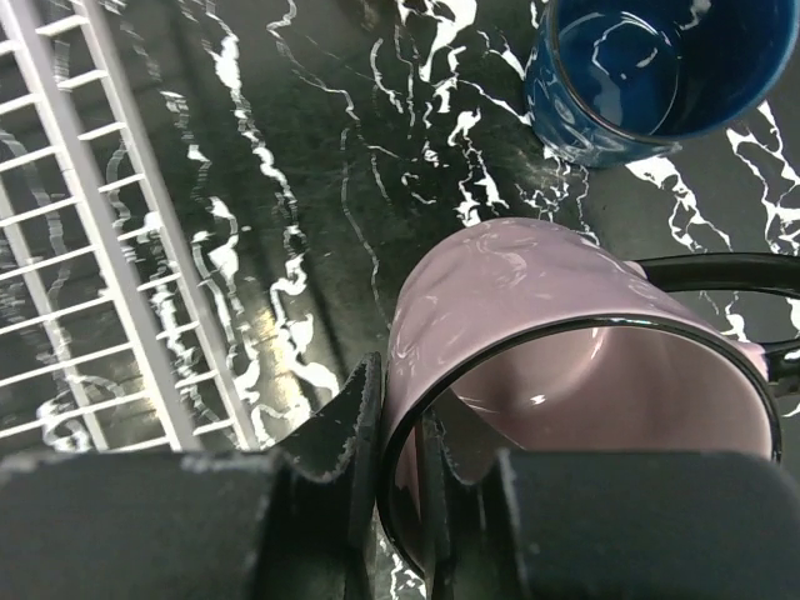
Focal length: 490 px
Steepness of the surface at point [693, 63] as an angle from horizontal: 89 deg
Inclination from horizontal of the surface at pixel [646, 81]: 7 deg
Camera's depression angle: 81 deg
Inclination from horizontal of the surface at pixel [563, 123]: 89 deg
